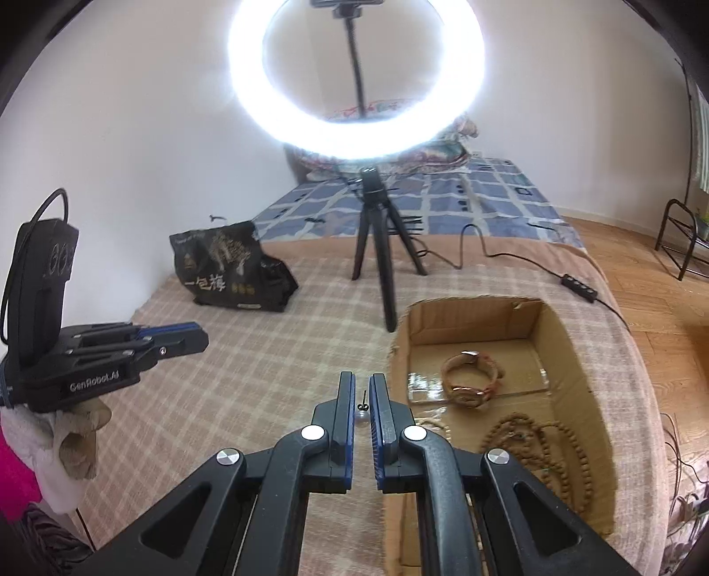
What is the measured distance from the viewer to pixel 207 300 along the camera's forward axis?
18.07 inches

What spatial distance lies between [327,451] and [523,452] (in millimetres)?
210

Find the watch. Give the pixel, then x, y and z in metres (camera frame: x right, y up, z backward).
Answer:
(472, 377), at (0.121, -0.073, -0.261)

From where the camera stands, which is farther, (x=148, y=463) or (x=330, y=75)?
(x=330, y=75)

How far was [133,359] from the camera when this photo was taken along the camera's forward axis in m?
0.112

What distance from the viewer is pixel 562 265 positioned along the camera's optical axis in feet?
1.267

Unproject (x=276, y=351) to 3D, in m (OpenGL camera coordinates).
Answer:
(-0.107, -0.058, -0.350)

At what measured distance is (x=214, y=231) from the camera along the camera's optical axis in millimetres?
364

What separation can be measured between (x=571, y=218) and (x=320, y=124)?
1.686 meters

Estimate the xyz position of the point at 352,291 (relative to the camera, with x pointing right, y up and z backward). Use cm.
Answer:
(-0.7, 2.5, -42.4)

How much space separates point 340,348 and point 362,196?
7.55 inches

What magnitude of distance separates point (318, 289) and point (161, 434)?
1.088 feet

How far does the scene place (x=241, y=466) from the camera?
63 millimetres

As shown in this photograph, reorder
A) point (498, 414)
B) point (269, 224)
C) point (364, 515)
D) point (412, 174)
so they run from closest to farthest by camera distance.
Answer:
1. point (364, 515)
2. point (498, 414)
3. point (269, 224)
4. point (412, 174)

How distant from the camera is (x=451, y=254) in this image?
46.0 cm

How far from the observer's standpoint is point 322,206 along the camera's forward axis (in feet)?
2.644

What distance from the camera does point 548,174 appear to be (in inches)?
44.65

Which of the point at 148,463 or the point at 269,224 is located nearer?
the point at 148,463
